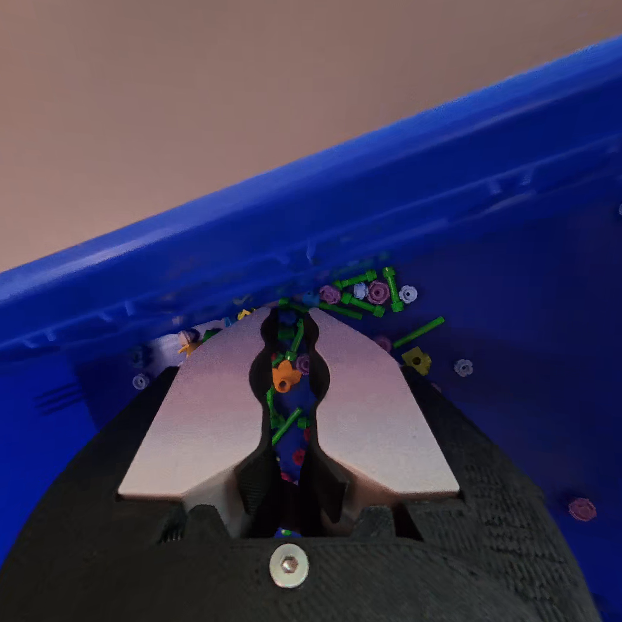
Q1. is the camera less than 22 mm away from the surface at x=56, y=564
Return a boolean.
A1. False

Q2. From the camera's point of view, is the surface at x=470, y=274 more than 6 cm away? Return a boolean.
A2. True

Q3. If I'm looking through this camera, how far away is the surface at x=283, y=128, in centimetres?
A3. That's 15.1 cm.

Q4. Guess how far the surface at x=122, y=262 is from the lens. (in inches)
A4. 2.2 in, roughly.

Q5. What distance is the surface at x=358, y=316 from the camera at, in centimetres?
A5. I'd say 14.6 cm.

